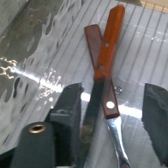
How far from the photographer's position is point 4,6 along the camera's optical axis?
139mm

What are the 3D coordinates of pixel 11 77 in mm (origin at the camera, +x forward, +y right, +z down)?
(142, -54, -5)

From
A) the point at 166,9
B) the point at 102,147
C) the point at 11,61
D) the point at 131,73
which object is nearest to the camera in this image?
the point at 11,61

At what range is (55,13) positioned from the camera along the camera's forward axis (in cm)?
16.8

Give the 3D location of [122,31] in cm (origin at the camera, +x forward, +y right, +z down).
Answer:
(19.9, 4.1, -5.7)

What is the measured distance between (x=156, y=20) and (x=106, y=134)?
0.445ft

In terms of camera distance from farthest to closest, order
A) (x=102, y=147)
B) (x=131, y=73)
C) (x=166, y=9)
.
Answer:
(x=166, y=9)
(x=131, y=73)
(x=102, y=147)

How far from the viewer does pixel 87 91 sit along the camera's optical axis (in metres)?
0.18

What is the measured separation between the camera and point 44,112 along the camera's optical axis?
171mm

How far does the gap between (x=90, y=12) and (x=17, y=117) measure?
0.14 meters

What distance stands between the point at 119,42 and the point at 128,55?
0.02 meters

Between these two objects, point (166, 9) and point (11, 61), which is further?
point (166, 9)

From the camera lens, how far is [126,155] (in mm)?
152

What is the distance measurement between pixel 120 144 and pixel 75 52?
0.325 feet

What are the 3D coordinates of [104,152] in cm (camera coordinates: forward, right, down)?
(15.4, 1.8, 5.7)

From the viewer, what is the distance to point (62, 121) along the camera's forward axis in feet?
0.23

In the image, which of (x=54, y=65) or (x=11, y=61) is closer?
(x=11, y=61)

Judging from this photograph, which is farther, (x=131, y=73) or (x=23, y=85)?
(x=131, y=73)

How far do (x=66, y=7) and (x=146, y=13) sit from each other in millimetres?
91

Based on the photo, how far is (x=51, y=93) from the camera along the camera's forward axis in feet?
0.58

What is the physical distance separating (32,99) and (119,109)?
8.1 cm

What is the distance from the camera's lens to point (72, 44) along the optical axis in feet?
0.65

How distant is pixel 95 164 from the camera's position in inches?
5.95
